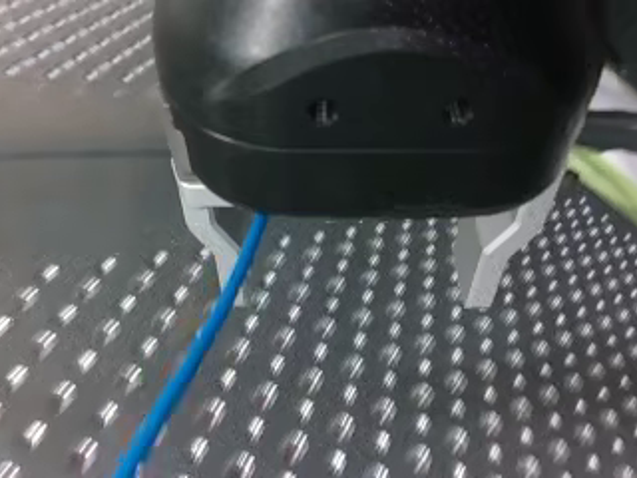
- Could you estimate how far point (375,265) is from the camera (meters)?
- About 0.280 meters
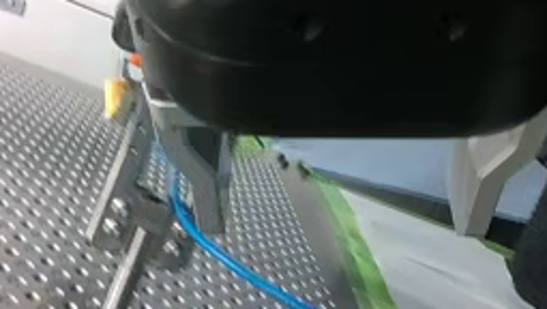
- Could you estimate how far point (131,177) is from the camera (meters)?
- About 0.198 meters
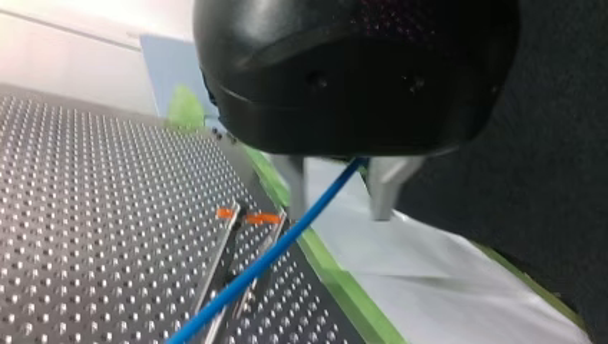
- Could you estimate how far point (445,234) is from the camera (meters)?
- About 0.835 meters
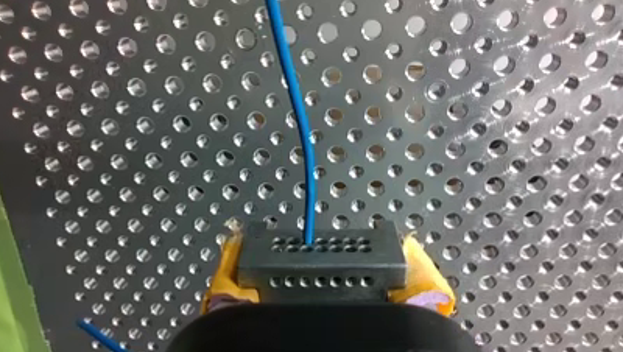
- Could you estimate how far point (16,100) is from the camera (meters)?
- About 0.253 meters
